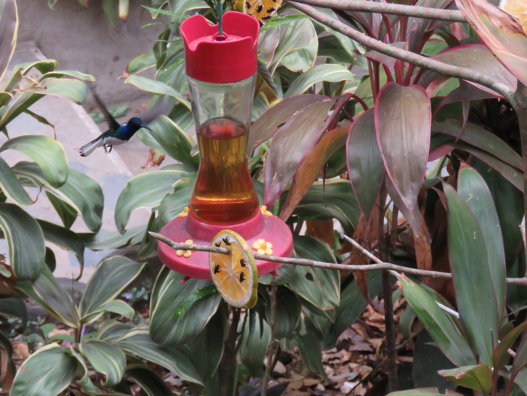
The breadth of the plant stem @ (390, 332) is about 1.2 cm.
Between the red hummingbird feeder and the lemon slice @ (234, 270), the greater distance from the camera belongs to the red hummingbird feeder.
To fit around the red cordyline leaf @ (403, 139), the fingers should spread 5.6 cm.
